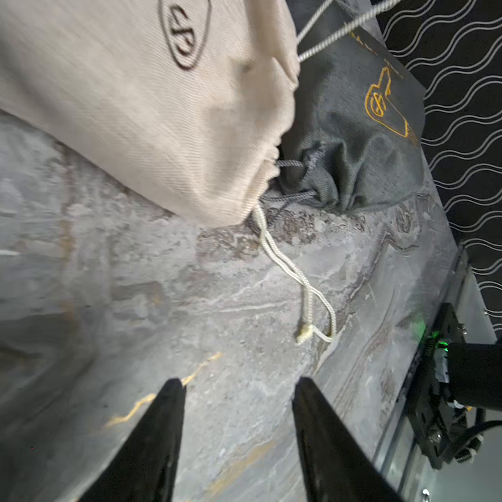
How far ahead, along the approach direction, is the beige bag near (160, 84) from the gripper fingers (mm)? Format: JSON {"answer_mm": 63}
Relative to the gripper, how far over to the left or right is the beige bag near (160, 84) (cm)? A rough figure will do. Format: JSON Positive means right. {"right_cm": -3}
